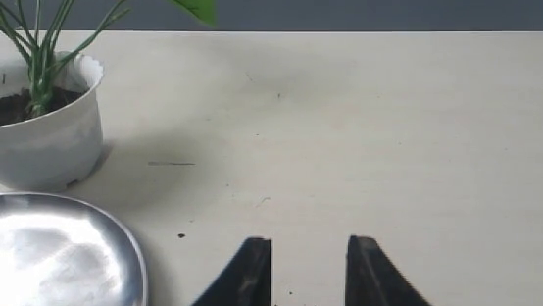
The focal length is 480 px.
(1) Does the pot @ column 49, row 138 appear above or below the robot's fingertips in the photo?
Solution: Above.
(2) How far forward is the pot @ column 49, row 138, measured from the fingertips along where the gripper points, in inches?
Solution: 9.8 inches.
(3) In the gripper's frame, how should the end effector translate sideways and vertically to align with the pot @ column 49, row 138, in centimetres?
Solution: Left by 19.6 centimetres, down by 5.4 centimetres.
